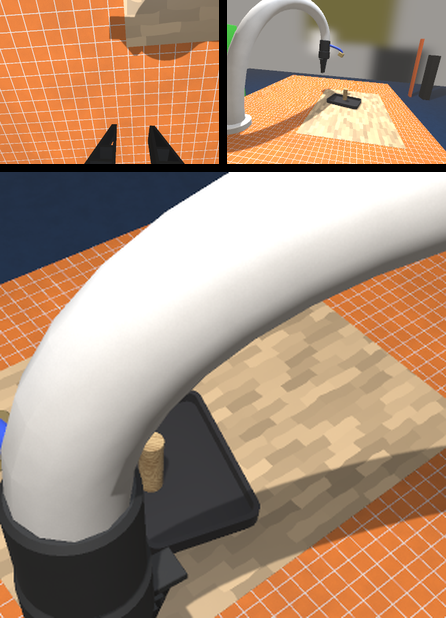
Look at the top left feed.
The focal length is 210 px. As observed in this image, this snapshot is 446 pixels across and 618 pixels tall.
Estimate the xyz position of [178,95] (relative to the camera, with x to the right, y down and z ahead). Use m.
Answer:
(0.084, 0.017, 0.247)

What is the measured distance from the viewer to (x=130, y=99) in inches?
9.90

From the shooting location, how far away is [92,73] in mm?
236

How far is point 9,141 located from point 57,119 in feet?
0.263

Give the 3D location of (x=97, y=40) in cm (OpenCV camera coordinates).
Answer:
(-1.3, -4.4, 21.7)

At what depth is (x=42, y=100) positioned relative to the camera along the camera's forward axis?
0.257 metres

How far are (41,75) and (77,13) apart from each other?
0.273 ft

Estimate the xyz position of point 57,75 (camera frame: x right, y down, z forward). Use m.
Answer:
(-0.059, -0.007, 0.239)

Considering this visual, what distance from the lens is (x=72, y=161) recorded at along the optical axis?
0.309 m

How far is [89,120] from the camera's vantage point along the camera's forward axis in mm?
270

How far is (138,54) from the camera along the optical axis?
8.75 inches

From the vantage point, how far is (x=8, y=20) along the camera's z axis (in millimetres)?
211

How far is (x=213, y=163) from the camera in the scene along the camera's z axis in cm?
30.2

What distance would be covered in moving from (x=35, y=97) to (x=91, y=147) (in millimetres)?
106

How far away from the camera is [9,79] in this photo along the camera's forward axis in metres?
0.244
